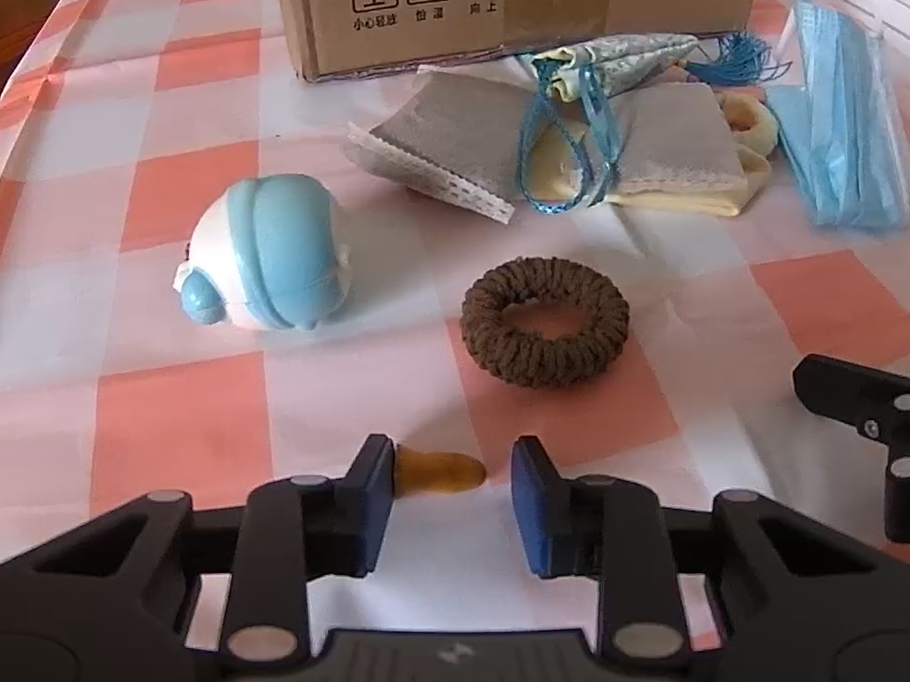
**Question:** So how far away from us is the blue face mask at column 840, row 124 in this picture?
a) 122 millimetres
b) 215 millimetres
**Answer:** b) 215 millimetres

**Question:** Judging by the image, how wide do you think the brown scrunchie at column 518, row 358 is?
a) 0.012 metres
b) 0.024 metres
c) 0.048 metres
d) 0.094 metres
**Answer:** c) 0.048 metres

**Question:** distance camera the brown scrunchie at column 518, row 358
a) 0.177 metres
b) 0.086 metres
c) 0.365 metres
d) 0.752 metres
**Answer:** a) 0.177 metres

